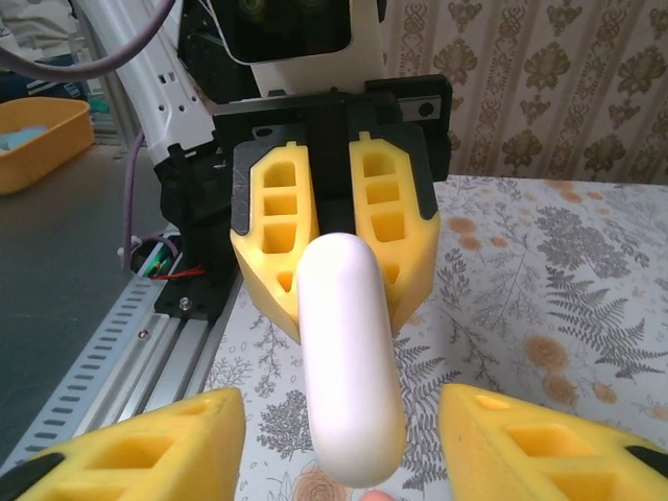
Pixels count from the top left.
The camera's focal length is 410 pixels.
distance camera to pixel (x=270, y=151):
6 in
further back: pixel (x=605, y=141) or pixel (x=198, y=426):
Pixel (x=605, y=141)
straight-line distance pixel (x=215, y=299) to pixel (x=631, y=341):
17 in
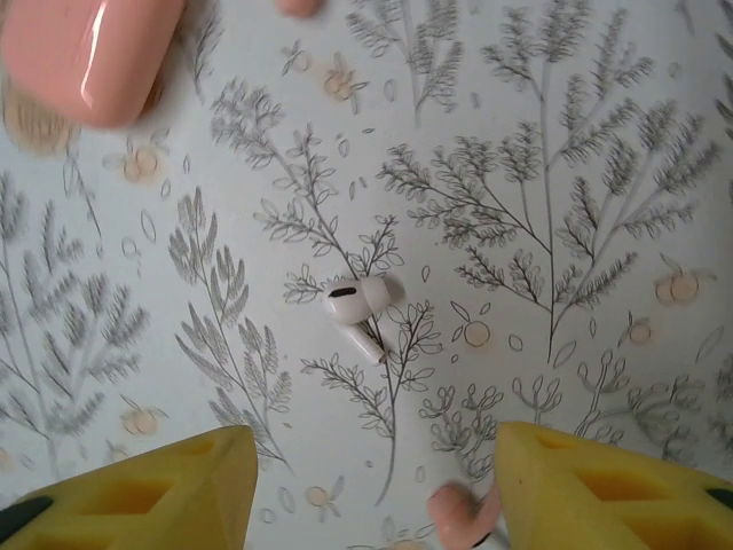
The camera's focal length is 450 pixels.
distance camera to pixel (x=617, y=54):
5 in
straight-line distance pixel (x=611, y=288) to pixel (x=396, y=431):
4 in
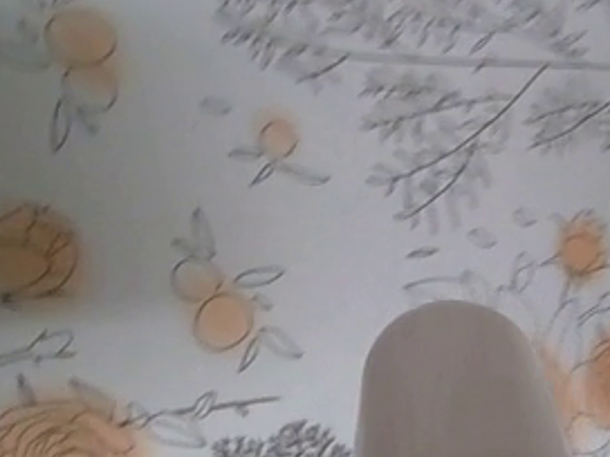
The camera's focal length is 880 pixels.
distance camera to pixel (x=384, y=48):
9 in
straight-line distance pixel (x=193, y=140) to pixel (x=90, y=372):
2 in
